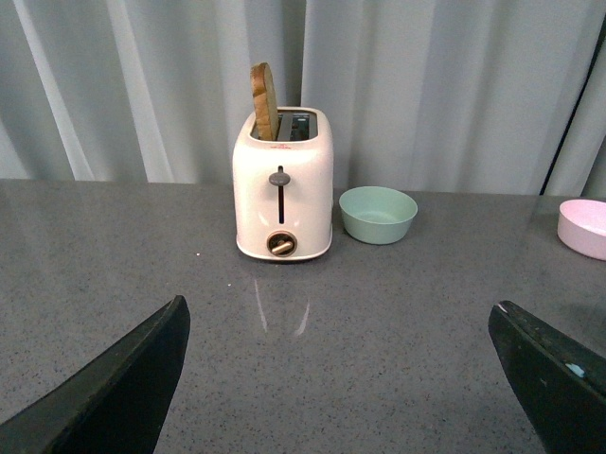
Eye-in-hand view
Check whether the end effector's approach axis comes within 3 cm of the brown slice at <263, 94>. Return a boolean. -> false
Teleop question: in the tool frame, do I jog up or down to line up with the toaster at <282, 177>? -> The gripper should go down.
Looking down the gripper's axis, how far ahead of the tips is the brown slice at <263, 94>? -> 42.4 cm along the approach axis.
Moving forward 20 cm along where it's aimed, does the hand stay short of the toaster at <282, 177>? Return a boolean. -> true
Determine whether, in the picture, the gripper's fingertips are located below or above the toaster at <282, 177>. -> The gripper's fingertips appear below the toaster at <282, 177> in the picture.
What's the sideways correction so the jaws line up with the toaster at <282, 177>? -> Just about 3.1 cm to the left.
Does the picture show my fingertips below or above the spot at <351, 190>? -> In the picture, the fingertips are below the spot at <351, 190>.
